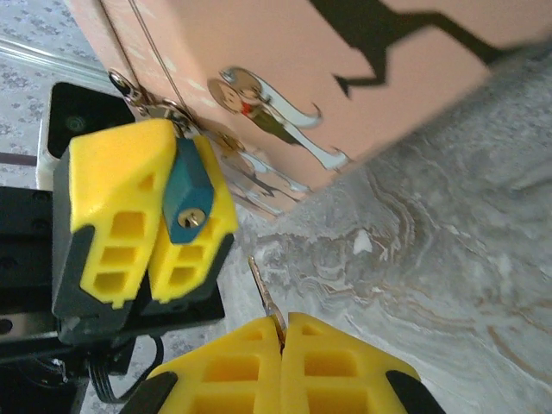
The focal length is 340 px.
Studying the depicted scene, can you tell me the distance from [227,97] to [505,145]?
0.433 feet

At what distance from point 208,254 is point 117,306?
37mm

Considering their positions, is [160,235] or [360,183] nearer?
[160,235]

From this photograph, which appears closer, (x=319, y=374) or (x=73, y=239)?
(x=319, y=374)

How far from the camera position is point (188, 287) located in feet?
0.439

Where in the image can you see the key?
(261, 288)

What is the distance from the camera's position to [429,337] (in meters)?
0.169

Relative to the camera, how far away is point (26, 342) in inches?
4.97

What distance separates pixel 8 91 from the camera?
28.29 inches

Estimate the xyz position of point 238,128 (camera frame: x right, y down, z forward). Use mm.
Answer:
(-11, -23, 99)

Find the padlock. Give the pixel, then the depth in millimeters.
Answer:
(189, 197), 95 millimeters

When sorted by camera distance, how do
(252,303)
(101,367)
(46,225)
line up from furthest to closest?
(252,303) → (101,367) → (46,225)

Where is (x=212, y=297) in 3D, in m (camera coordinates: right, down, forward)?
(-0.032, 0.044, 0.166)

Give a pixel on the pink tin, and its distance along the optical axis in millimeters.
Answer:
[302,78], 63 millimeters

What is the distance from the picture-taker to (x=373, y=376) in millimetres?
62

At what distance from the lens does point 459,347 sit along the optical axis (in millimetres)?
152

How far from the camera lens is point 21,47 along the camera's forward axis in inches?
28.45

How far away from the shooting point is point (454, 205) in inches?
6.67

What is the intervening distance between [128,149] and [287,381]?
0.079 meters

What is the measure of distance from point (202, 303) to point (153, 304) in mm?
32
